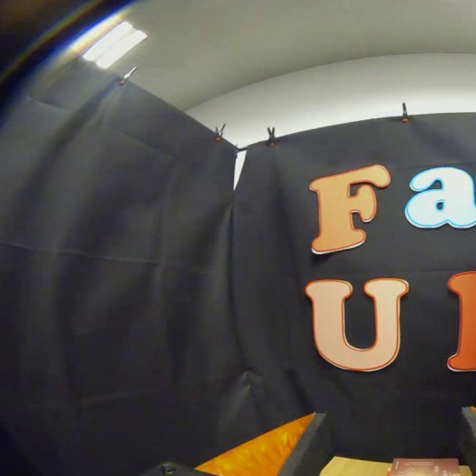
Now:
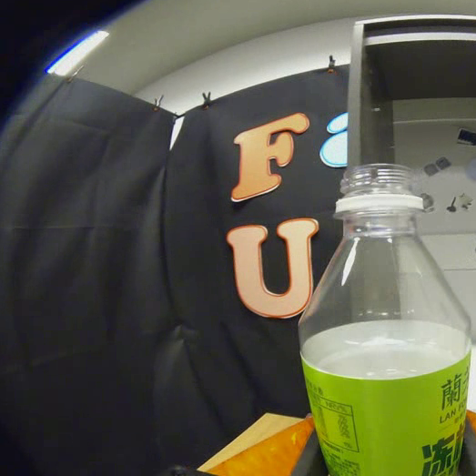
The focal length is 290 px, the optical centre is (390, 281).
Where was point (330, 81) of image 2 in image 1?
[406, 133]
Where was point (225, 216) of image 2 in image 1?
[302, 267]
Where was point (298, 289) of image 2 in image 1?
[384, 346]
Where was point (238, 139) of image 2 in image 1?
[315, 186]
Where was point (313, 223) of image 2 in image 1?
[403, 284]
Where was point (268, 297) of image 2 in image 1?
[350, 351]
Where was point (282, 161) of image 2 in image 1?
[366, 216]
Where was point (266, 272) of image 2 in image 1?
[348, 327]
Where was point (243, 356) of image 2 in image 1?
[313, 404]
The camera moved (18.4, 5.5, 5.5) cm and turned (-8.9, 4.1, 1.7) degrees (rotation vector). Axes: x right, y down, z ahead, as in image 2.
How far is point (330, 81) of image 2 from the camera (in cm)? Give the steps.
Match in image 1: (406, 133)
Lens distortion: too large to triangulate
Estimated depth ≈ 75.7 cm
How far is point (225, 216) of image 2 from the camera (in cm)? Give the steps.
Match in image 1: (302, 267)
Lens distortion: too large to triangulate
Estimated depth ≈ 81.5 cm
